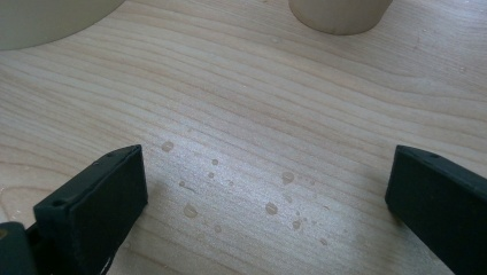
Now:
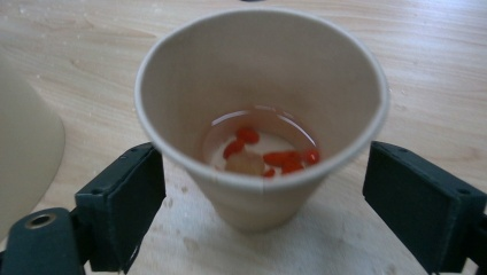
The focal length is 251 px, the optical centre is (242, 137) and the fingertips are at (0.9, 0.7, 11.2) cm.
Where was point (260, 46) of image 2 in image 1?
out of view
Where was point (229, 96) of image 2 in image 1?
out of view
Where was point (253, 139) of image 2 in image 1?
out of view
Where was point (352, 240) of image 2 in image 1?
[426, 48]
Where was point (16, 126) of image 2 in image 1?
out of view
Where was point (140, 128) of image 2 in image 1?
out of view
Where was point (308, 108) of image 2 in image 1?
out of view
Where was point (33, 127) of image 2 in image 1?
out of view
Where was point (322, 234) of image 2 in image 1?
[397, 41]
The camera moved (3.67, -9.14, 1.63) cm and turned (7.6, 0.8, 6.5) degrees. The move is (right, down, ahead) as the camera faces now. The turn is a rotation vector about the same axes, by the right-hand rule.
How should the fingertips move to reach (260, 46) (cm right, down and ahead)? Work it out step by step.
Same point in image 1: out of view, so can't triangulate
Depth by eye ≈ 12.9 cm
Right of the camera = (x - centre x) × depth / focal length = (260 - 242) × 12.9 / 251 = 0.9 cm
Down from the camera = (y - centre y) × depth / focal length = (46 - 137) × 12.9 / 251 = -4.7 cm
Offset = (right, down, depth) - fingertips = (0.9, -4.7, 12.9) - (0.9, 0.7, 11.2) = (0.0, -5.4, 1.7) cm
Is that point where the fingertips would close? no
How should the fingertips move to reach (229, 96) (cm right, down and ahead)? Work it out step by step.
Same point in image 1: out of view, so can't triangulate
Depth by eye ≈ 14.3 cm
Right of the camera = (x - centre x) × depth / focal length = (229 - 242) × 14.3 / 251 = -0.7 cm
Down from the camera = (y - centre y) × depth / focal length = (96 - 137) × 14.3 / 251 = -2.3 cm
Offset = (right, down, depth) - fingertips = (-0.7, -2.3, 14.3) - (0.9, 0.7, 11.2) = (-1.6, -3.0, 3.1) cm
Is that point where the fingertips would close? no
